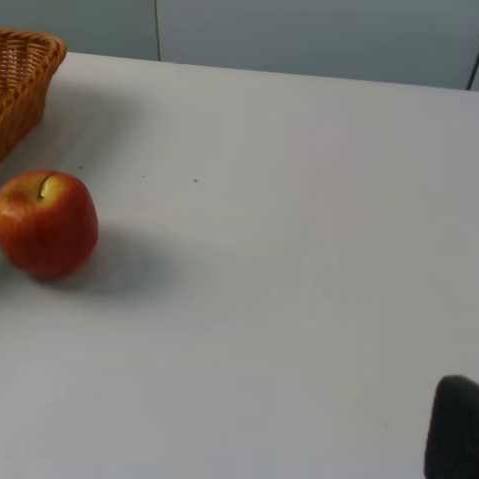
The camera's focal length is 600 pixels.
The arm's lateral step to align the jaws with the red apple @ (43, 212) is 10cm left.
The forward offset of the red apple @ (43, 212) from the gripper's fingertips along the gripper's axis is 31cm.
